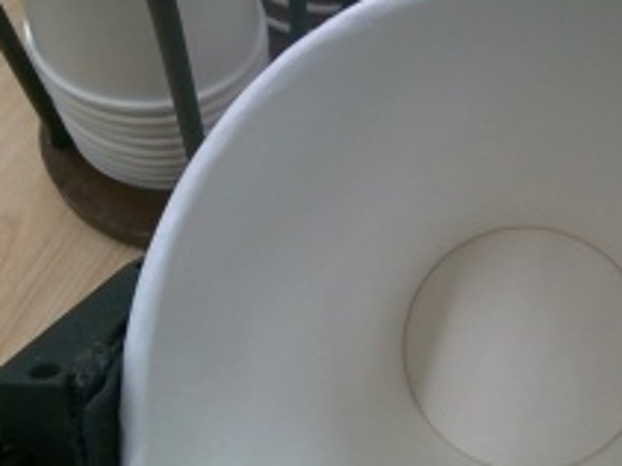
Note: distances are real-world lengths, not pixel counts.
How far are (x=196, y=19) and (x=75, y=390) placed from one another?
0.490 feet

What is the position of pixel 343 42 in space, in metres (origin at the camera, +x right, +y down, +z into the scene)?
(0.004, -0.021, 0.072)

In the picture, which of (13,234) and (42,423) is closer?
(42,423)

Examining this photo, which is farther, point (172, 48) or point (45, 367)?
point (172, 48)

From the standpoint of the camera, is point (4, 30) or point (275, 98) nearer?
point (275, 98)

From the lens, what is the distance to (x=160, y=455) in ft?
0.240

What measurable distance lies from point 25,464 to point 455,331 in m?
0.091

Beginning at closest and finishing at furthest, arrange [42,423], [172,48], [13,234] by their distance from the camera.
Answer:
[42,423]
[172,48]
[13,234]

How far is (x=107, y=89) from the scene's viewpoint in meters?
0.210

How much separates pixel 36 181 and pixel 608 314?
8.66 inches

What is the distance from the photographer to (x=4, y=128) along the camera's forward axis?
0.281 m

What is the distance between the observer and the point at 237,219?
79mm

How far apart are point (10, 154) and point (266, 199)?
22.2 cm

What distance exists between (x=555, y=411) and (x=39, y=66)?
0.604 ft

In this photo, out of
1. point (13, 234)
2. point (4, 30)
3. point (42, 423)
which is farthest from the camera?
point (13, 234)

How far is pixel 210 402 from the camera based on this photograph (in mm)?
81

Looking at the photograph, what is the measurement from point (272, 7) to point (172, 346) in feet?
0.761

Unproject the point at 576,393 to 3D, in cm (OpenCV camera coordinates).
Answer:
(5.7, 3.4, 12.8)

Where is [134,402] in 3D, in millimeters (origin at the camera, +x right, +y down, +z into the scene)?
(-18, 18, 72)

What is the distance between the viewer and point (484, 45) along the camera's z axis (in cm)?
7.7

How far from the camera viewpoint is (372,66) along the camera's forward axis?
77 mm

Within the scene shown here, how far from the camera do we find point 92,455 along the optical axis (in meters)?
0.069

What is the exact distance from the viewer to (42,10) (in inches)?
7.83
